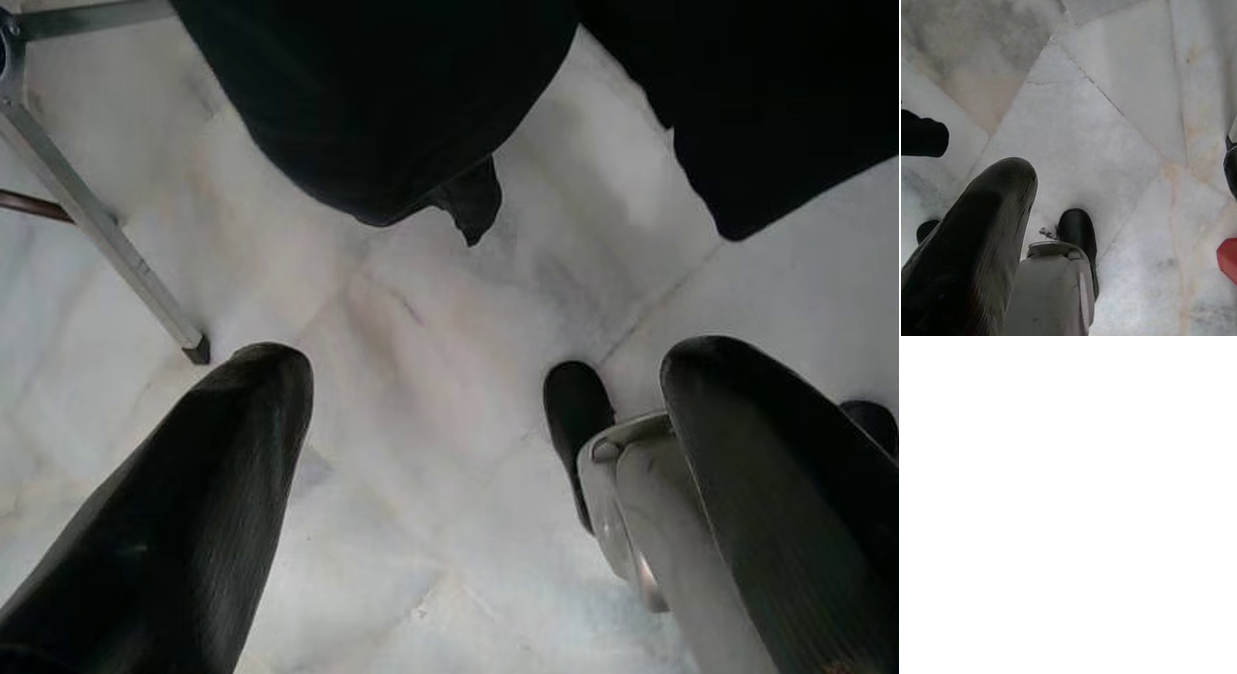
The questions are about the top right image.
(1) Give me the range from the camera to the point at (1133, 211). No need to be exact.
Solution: approx. 62 cm
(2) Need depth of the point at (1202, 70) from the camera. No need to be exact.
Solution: approx. 60 cm
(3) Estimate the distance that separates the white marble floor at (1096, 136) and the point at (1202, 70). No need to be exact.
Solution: approx. 24 cm
